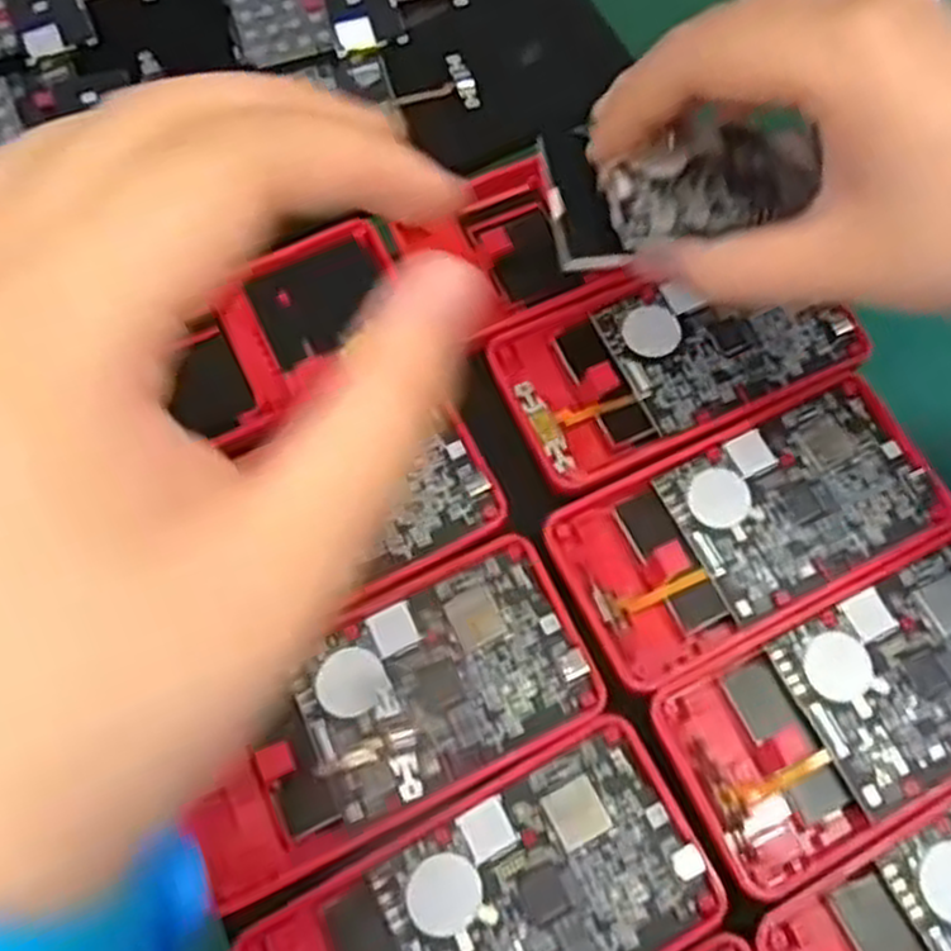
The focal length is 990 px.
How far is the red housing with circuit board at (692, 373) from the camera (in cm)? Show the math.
Endpoints: (535, 460), (849, 313)
Actual span ≈ 11.8 cm
Apparent span = √((849 - 535)² + (460 - 313)²) = 347 px
Distance from the camera = focal length × actual span / apparent span = 990 × 11.8 / 347 = 33.7 cm
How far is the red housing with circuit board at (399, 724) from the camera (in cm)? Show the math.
Endpoints: (191, 826), (567, 611)
Actual span ≈ 12.6 cm
Apparent span = √((567 - 191)² + (826 - 611)²) = 433 px
Distance from the camera = focal length × actual span / apparent span = 990 × 12.6 / 433 = 28.8 cm
